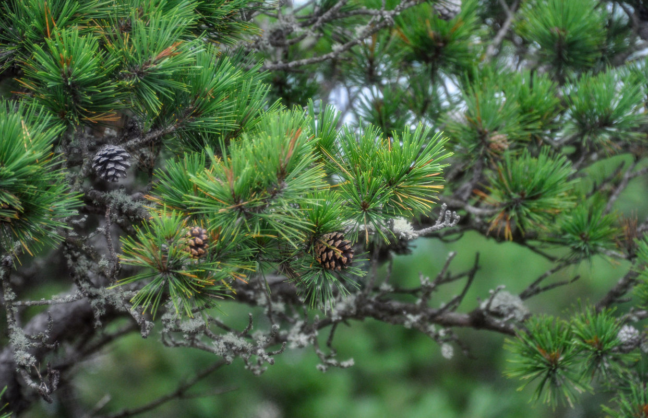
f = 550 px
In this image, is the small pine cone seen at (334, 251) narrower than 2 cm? no
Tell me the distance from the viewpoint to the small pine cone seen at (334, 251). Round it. 58 cm
